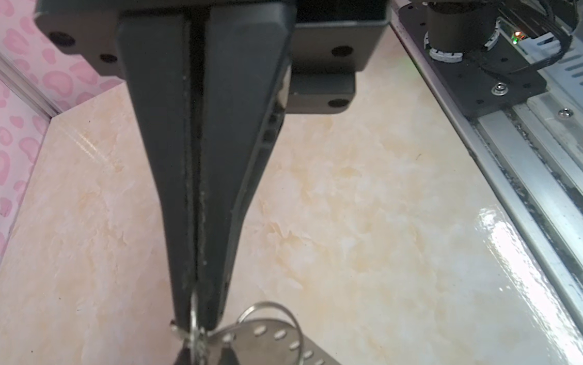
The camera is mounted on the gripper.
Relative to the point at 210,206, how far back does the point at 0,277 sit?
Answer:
About 40.5 centimeters
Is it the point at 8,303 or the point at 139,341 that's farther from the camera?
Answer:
The point at 8,303
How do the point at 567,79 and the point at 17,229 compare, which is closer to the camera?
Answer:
The point at 567,79
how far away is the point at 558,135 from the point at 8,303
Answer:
About 71.5 centimeters
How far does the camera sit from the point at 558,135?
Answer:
About 38.7 centimeters
